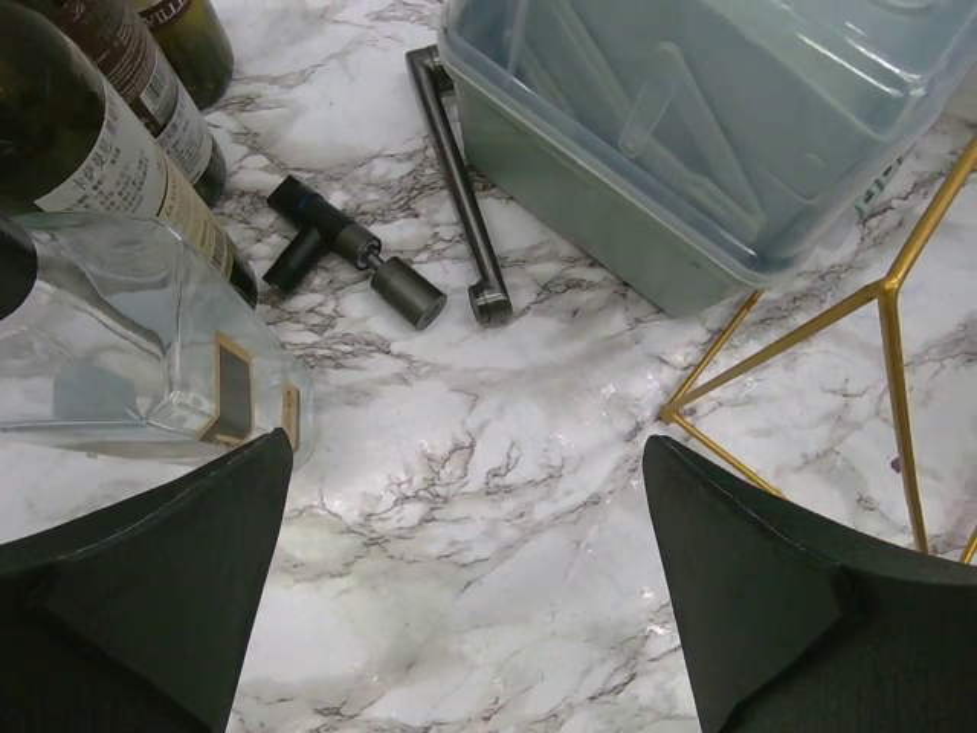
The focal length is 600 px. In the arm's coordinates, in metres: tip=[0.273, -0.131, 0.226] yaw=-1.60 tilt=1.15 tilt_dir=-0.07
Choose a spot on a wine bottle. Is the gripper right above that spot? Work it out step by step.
Wine bottle: at (188, 29)
Spot straight below the gripper: (453, 502)
Gap right in the image ≈ -0.158 m
Gap up in the image ≈ 0.263 m
Image right, in the arm's axes = (cos(yaw), sin(yaw)) = (cos(-1.60), sin(-1.60)) = (-0.029, -1.000)
Image up, in the arm's axes = (-sin(yaw), cos(yaw)) = (1.000, -0.029)
Move = gap right × image right + gap up × image up = -0.158 × (-0.029, -1.000) + 0.263 × (1.000, -0.029) = (0.268, 0.150) m
New position = tip + move = (0.273, -0.131) + (0.268, 0.150) = (0.541, 0.019) m
Length of the move = √(0.268² + 0.150²) = 0.307 m
Lined up (within 0.02 m)? 0.307 ≥ 0.02, so no
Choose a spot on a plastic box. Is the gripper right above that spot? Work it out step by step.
Plastic box: at (693, 138)
Spot straight below the gripper: (453, 502)
Gap right in the image ≈ 0.097 m
Gap up in the image ≈ 0.141 m
Image right, in the arm's axes = (cos(yaw), sin(yaw)) = (cos(-1.60), sin(-1.60)) = (-0.029, -1.000)
Image up, in the arm's axes = (-sin(yaw), cos(yaw)) = (1.000, -0.029)
Move = gap right × image right + gap up × image up = 0.097 × (-0.029, -1.000) + 0.141 × (1.000, -0.029) = (0.138, -0.101) m
New position = tip + move = (0.273, -0.131) + (0.138, -0.101) = (0.411, -0.232) m
Length of the move = √(0.138² + (-0.101)²) = 0.171 m
Lined up (within 0.02 m)? 0.171 ≥ 0.02, so no
